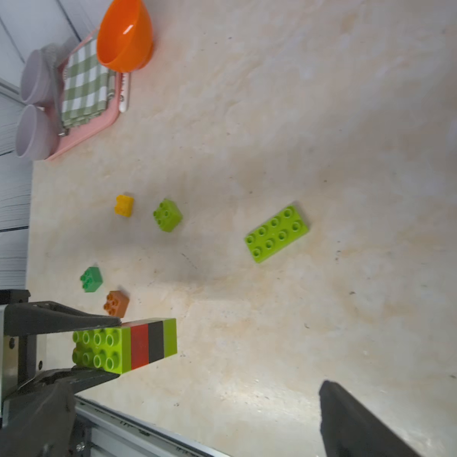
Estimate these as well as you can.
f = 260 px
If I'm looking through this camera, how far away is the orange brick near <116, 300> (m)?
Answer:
Estimated at 0.407 m.
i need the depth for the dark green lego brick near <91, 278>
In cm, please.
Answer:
Around 45.5 cm.
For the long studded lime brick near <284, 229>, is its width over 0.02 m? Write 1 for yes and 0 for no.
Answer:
1
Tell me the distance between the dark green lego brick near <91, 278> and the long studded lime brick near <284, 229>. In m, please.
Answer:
Approximately 0.343 m.
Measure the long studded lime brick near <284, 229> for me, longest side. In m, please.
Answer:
I make the long studded lime brick near <284, 229> about 0.063 m.
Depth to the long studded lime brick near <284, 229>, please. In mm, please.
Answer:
I'd say 271 mm.
